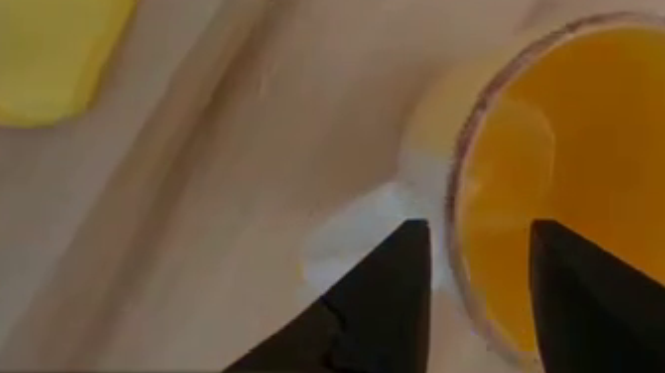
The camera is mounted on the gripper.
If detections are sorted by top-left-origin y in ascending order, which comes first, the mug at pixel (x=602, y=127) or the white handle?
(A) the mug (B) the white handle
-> (A) the mug
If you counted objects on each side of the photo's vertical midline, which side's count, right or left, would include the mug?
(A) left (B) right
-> (B) right
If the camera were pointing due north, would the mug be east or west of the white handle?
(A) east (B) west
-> (A) east
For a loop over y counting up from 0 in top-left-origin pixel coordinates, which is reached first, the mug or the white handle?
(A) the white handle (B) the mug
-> (B) the mug
